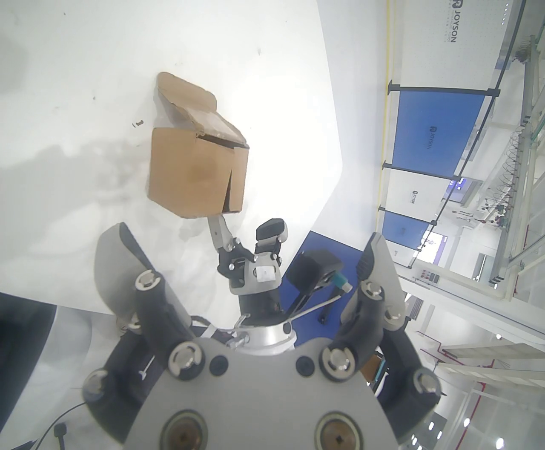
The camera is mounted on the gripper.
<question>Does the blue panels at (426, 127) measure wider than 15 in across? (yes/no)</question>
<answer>Yes</answer>
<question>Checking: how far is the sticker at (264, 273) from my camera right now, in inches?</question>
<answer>It's roughly 10.7 in from the lens.</answer>
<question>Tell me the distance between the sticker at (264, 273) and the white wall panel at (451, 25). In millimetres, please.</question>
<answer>It's about 3124 mm.</answer>
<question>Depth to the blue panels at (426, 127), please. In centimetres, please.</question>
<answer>About 270.0 cm from the camera.</answer>
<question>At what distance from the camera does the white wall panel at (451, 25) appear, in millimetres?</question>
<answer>1734 mm or so.</answer>
